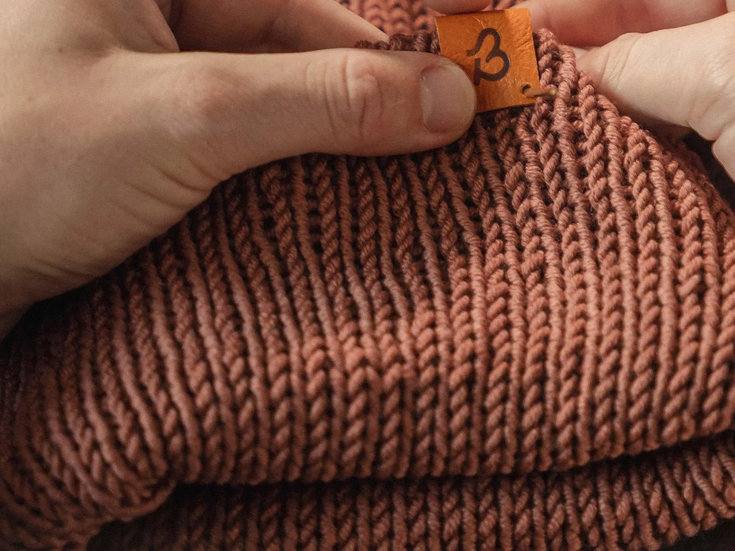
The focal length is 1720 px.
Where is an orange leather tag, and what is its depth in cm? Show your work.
Pixel: (493, 56)
Edges: (460, 15), (533, 102)
Size in pixels = √((533 − 460)² + (102 − 15)²) = 114 px
Physical size ≈ 2.8 cm
Depth = focal length × physical size / size in pixels = 1720 × 2.8 / 114 = 42.2 cm
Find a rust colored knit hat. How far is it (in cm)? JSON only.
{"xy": [397, 292], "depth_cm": 40.2}
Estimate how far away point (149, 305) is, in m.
0.398
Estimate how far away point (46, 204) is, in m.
0.382
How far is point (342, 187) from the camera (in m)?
0.412
